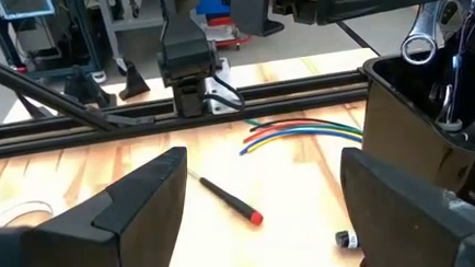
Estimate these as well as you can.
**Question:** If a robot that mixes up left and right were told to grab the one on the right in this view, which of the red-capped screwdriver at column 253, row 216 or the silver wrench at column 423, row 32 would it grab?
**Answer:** The red-capped screwdriver

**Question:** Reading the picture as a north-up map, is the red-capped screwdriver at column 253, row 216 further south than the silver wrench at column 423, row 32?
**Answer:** Yes

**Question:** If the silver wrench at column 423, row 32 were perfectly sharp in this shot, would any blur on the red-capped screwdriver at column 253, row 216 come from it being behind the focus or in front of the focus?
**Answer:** Behind the focus

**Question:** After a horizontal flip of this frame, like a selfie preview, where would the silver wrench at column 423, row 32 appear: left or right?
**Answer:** Left

